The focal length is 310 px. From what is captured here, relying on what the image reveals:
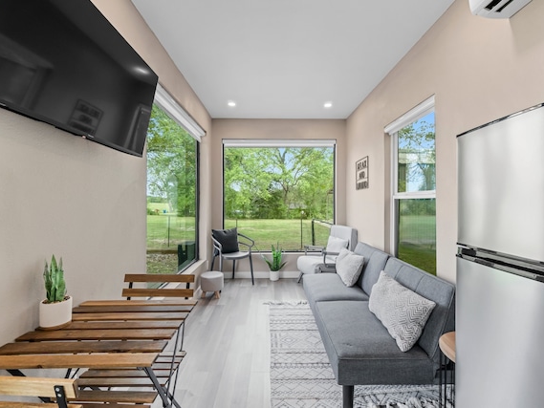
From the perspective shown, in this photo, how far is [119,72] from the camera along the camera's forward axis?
1771 mm

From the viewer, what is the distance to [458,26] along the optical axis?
2.06 meters

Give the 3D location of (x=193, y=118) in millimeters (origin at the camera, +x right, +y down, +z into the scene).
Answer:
(-997, -1099, 3948)

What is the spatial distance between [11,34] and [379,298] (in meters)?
2.62

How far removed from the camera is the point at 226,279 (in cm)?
521

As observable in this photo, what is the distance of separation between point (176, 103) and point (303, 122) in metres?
2.56

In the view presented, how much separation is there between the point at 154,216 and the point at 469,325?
2.71 meters

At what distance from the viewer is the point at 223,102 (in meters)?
4.37

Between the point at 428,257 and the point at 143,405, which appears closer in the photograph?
the point at 143,405

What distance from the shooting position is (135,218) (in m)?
2.43

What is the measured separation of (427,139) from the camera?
2.71 meters

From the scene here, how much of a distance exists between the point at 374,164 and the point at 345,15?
195 cm

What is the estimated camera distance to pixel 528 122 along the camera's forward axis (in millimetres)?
817

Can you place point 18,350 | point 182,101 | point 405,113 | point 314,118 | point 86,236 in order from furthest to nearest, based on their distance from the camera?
1. point 314,118
2. point 182,101
3. point 405,113
4. point 86,236
5. point 18,350

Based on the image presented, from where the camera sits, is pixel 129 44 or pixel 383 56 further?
pixel 383 56

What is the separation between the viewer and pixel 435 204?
2495 millimetres

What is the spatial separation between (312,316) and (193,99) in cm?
304

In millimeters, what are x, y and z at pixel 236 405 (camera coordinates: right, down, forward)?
(-230, 1321, 2016)

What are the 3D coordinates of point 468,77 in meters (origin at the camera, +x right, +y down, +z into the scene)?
(1.29, -0.83, 1.97)

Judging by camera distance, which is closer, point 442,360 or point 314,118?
point 442,360

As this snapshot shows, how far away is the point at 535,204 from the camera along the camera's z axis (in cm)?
79

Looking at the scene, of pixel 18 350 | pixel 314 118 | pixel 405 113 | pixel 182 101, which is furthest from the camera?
pixel 314 118

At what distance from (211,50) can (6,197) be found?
2213mm
